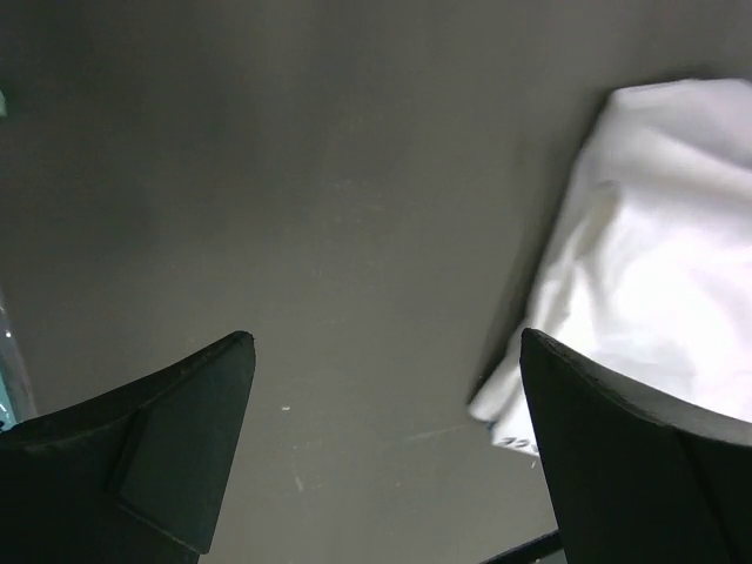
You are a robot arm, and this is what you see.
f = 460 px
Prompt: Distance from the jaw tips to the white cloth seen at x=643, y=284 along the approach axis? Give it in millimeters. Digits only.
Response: 91

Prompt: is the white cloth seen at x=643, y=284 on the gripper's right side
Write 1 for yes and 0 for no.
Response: 1

